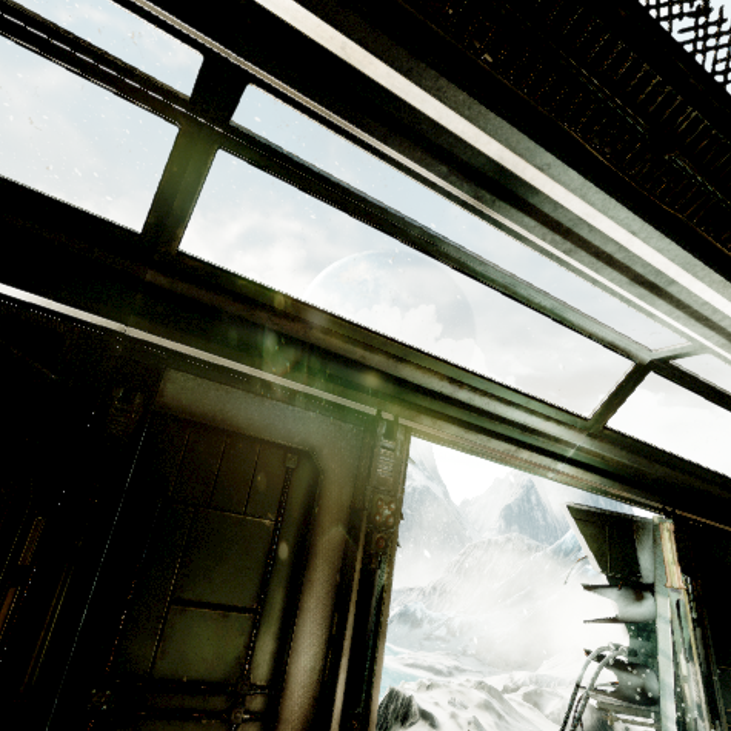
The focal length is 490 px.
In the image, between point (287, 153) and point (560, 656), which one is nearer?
point (287, 153)

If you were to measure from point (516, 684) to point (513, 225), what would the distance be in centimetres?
1498

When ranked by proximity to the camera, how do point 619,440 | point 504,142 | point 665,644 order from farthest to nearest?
point 665,644 > point 619,440 > point 504,142

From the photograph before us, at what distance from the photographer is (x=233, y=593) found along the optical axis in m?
2.83

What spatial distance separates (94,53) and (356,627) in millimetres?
3256

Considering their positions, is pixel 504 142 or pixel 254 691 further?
pixel 254 691

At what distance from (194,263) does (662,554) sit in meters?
5.29

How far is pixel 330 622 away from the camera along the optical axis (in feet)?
10.1

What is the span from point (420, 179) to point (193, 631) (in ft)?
8.81

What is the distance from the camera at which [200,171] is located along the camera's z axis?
2428 mm

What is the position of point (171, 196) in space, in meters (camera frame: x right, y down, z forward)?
(-0.99, -0.87, 2.45)

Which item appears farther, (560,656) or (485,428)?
(560,656)

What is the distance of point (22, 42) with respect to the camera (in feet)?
6.55

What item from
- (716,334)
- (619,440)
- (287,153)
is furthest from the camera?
(619,440)

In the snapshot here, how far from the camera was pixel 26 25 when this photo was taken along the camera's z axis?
1.97 meters

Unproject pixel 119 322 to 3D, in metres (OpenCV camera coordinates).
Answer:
(-1.39, -0.25, 2.71)

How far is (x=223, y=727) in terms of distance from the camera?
2671 mm

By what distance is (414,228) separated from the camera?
285 centimetres

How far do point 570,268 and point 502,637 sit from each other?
18.0 meters

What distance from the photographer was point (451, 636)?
18.0 m

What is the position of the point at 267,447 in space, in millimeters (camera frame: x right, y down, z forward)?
(-632, 512, 3119)

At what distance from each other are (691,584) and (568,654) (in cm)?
1360

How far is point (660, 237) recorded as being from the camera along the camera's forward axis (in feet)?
8.56
